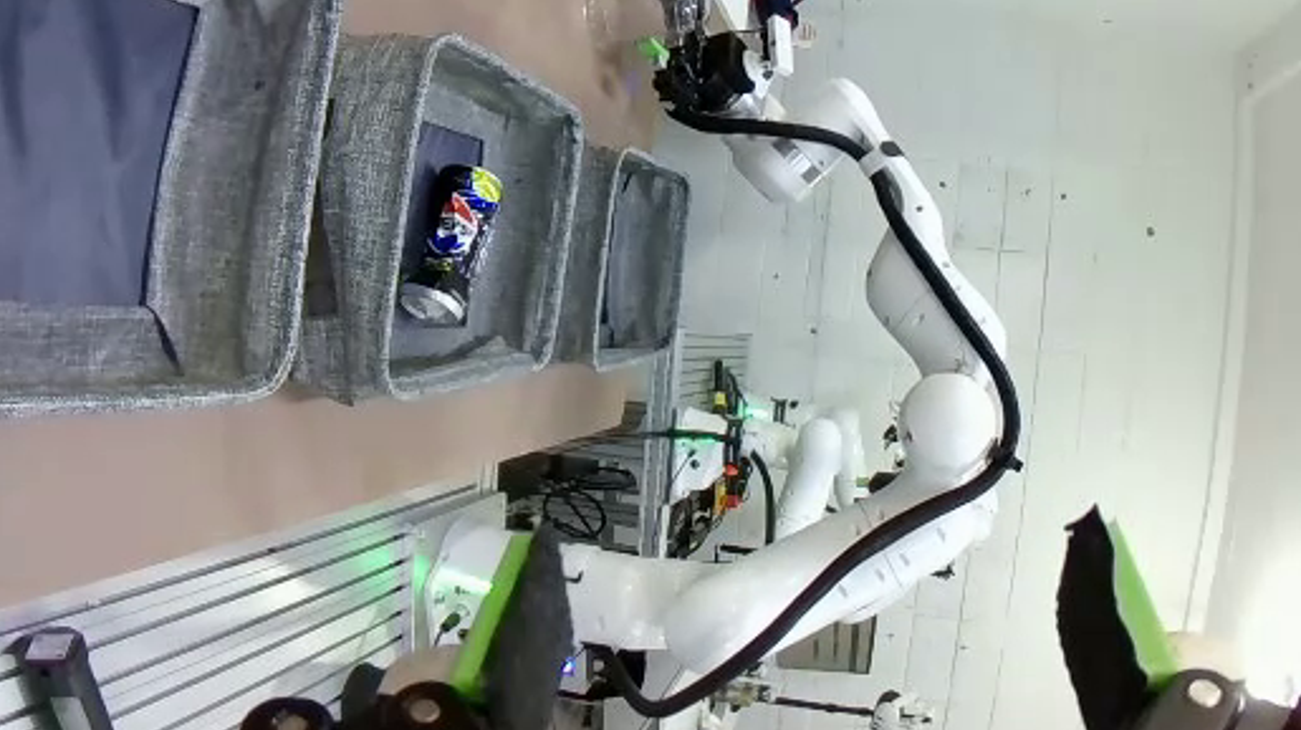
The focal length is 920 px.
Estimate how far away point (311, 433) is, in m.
0.547
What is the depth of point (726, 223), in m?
3.697
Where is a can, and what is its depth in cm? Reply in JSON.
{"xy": [435, 294], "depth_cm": 62.1}
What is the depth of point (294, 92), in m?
0.414
